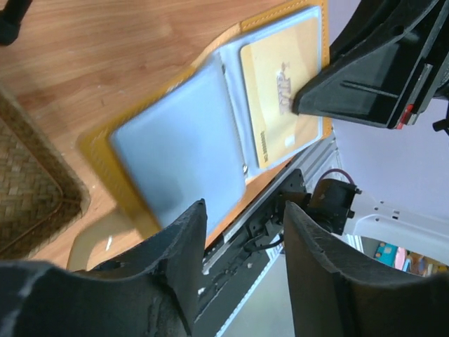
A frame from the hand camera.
How far does the hand have to reach forward to get level with the tan-gold credit card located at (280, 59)?
Answer: ~7 cm.
Which direction, left or right, aligns the end effector with the yellow leather?
Answer: Left.
How far should you strafe to line up with the tan-gold credit card?
Answer: Right: 2 cm.
Need depth of the yellow leather from the camera.
Answer: ~11 cm.
